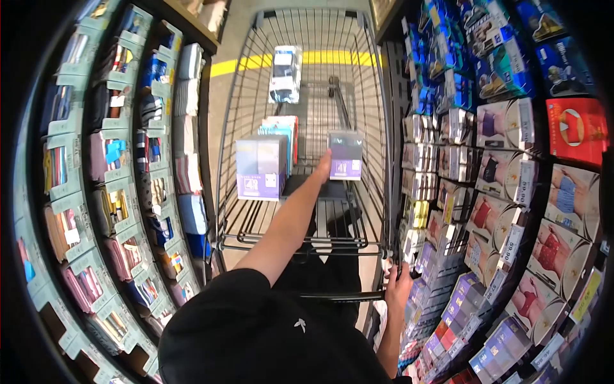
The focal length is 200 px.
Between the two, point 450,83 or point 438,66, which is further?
point 438,66

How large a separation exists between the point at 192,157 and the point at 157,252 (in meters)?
0.60

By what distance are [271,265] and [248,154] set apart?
0.29 m

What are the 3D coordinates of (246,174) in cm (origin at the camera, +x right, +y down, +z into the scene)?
(-17.0, -5.4, 47.4)

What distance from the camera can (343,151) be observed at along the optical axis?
66.4cm

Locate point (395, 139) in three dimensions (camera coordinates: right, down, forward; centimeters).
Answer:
(49.7, -34.1, 109.2)

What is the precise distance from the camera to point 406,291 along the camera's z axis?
37.9cm

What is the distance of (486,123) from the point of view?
0.39 m

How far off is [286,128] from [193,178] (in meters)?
0.80

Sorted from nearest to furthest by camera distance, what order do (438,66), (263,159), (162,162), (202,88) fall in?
(263,159) < (438,66) < (162,162) < (202,88)

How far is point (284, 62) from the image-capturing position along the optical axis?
64.2 cm

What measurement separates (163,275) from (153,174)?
521 millimetres

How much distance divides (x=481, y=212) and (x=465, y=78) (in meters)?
0.51

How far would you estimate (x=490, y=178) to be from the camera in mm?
413

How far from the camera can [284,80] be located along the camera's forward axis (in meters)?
0.68

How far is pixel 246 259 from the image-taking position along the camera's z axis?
260mm

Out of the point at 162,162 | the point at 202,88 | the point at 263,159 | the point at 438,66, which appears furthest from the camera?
the point at 202,88

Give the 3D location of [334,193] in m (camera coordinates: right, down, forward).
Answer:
(0.073, -0.009, 0.722)

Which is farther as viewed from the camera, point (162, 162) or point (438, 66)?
point (162, 162)

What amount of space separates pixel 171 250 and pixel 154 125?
66.5cm

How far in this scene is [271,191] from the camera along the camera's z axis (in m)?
0.49

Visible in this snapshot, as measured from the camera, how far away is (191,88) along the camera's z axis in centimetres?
93.1

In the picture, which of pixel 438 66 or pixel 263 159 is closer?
pixel 263 159
